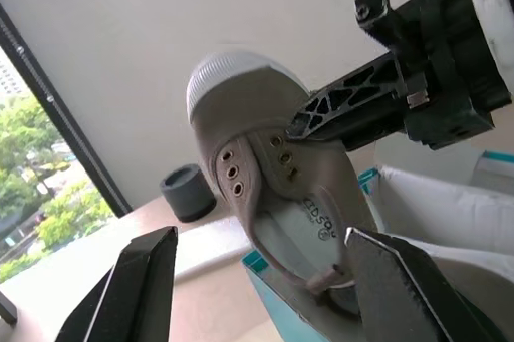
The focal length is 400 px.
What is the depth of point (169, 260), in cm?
8.8
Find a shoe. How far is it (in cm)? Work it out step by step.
Location: (293, 195)
Endpoints: (235, 214), (342, 145)
Apparent size = √((342 - 235)² + (214 - 145)²) = 127 px
Real size ≈ 6.1 cm
Depth = focal length × real size / apparent size = 400 × 6.1 / 127 = 19.2 cm
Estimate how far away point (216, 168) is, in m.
0.208
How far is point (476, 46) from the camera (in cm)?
14.2
